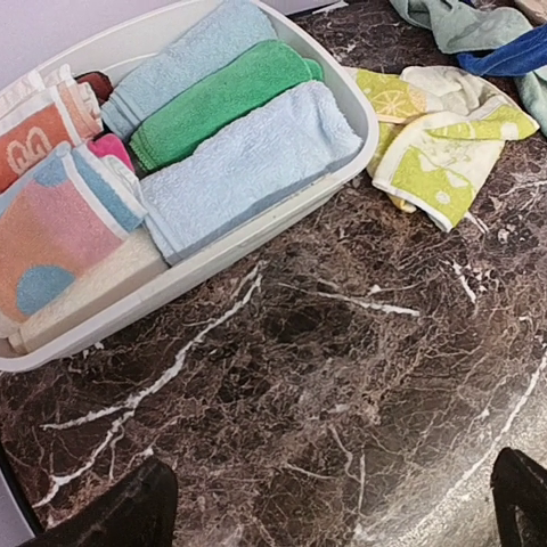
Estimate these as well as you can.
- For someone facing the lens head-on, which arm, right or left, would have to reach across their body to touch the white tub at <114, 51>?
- Left.
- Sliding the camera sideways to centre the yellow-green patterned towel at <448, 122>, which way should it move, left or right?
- Right.
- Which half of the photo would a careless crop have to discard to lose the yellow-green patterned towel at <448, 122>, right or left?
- Right.
